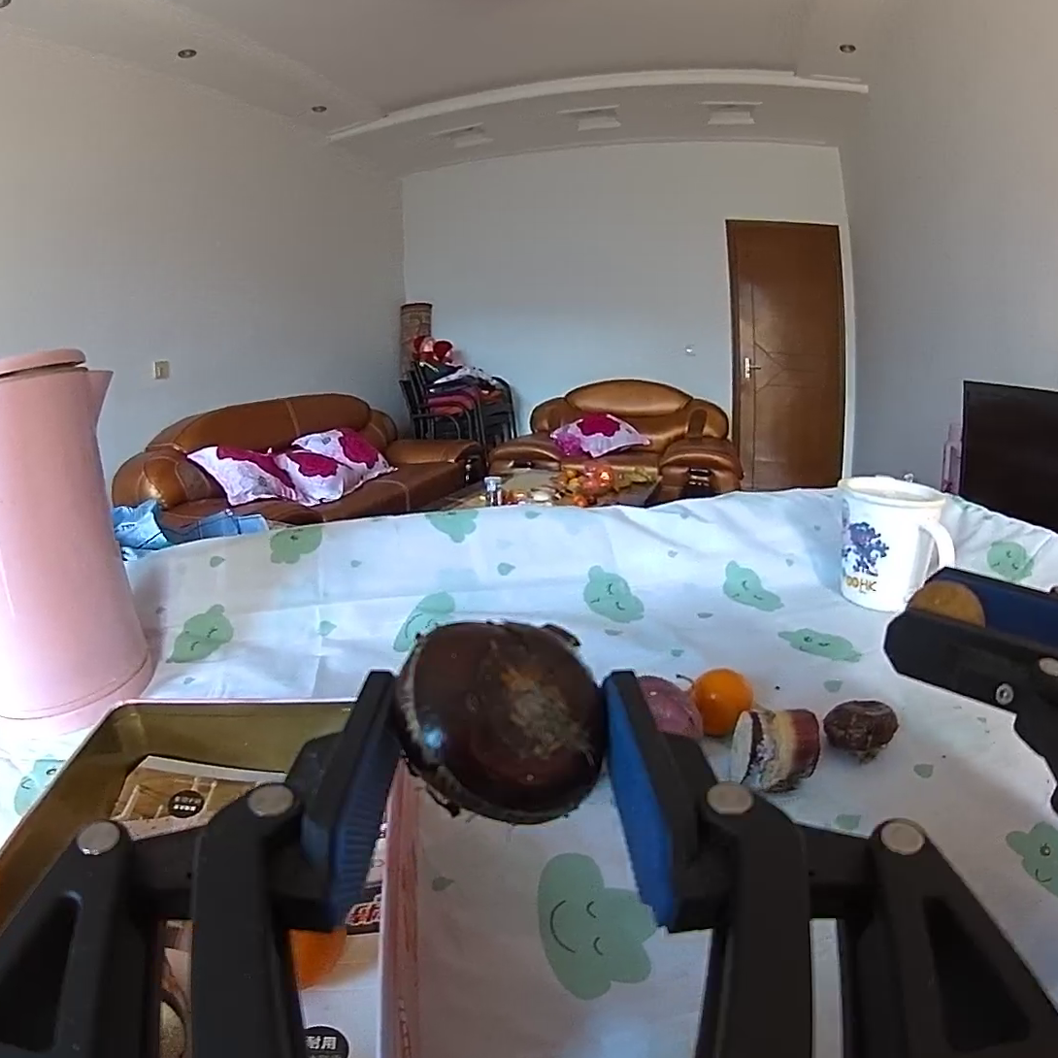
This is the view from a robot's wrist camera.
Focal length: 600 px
Prompt: If a depth cutoff kept only the closer of the pink kettle and the dark brown passion fruit seen at (498, 724), would the pink kettle be cut out?
Options: yes | no
Response: yes

Prompt: If this image were shown on a transparent display and viewed from its front, is the dark brown passion fruit seen at (498, 724) to the left or right of the pink kettle?
Options: left | right
Response: right

Prompt: If the camera were level and pointing due south, would the pink kettle be toward the east or west?
Options: west | east
Response: east

Prompt: If a depth image from this camera shows near things brighter, would the pink kettle appear darker than the dark brown passion fruit seen at (498, 724)?
Options: yes | no
Response: yes

Prompt: Making a two-panel strip of the dark brown passion fruit seen at (498, 724) and the small dark fruit seen at (859, 729) arranged as they are in the photo, which panel goes on the left, the dark brown passion fruit seen at (498, 724) or the small dark fruit seen at (859, 729)?
Options: the dark brown passion fruit | the small dark fruit
Response: the dark brown passion fruit

